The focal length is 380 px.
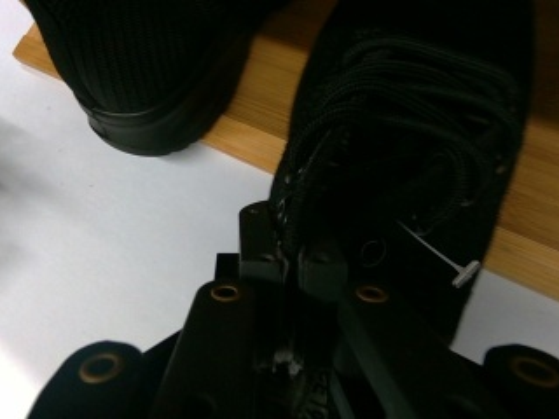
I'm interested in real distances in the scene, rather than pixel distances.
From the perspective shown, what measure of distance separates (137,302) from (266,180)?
10.7 centimetres

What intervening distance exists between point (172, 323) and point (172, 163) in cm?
10.0

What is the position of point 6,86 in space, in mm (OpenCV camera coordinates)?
(-219, -99, 283)

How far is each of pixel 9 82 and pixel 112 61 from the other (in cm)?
18.3

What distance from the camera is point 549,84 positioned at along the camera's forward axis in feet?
0.69

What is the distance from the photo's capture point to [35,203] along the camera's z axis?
251 mm

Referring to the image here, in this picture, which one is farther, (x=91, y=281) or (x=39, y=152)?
(x=39, y=152)

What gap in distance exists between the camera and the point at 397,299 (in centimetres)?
7.4

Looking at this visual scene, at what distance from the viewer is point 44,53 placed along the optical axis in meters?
0.27

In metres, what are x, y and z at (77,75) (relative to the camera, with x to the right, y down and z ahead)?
(-0.096, -0.064, 0.171)

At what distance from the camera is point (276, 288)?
0.08 meters

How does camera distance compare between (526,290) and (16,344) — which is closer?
(526,290)

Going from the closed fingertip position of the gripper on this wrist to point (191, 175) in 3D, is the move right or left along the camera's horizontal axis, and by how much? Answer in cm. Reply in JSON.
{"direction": "left", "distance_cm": 5.4}

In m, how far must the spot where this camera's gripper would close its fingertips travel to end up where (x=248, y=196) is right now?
0.12

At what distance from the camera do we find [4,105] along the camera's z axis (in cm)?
27.9

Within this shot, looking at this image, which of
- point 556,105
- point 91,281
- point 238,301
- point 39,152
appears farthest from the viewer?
point 39,152

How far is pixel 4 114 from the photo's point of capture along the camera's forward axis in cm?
27.6

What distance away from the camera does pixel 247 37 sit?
23.5cm

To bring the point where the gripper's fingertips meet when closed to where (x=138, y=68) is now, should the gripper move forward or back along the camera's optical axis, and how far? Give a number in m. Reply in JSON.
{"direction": "forward", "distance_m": 0.065}

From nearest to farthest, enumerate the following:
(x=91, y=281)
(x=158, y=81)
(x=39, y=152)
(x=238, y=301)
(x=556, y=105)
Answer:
1. (x=238, y=301)
2. (x=158, y=81)
3. (x=556, y=105)
4. (x=91, y=281)
5. (x=39, y=152)

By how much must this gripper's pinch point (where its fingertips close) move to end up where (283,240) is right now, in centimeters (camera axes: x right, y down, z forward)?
(0.3, 0.1, -2.2)

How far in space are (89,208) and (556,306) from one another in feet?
0.87

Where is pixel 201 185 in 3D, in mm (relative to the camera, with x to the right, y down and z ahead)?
(-49, -15, 233)

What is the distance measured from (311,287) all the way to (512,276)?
0.15 metres

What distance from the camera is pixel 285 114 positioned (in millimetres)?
232

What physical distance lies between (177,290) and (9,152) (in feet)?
0.57

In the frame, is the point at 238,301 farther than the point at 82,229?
No
